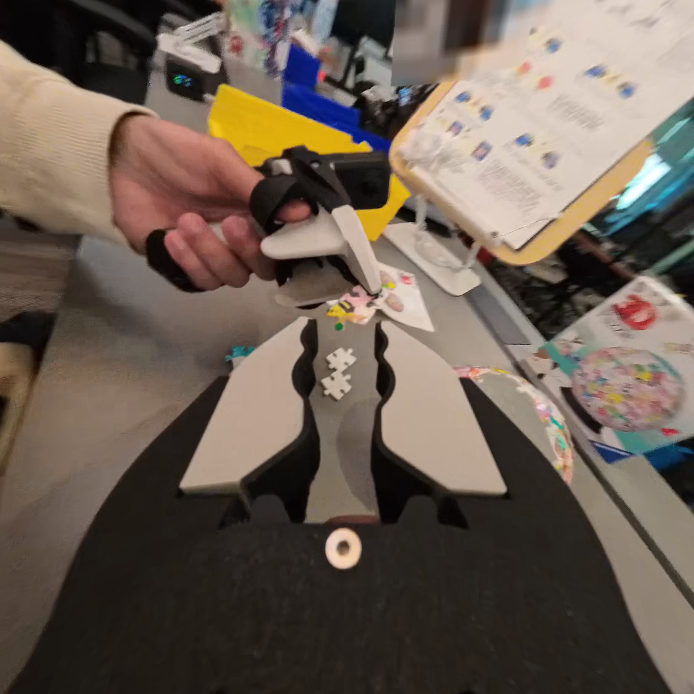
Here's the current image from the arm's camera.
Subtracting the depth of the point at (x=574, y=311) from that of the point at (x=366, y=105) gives -1699 mm.
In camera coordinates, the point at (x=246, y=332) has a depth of 305 mm.
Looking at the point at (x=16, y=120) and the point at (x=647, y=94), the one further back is the point at (x=647, y=94).
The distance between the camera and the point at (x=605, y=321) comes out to 425 mm.
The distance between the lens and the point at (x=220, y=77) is 870 mm.
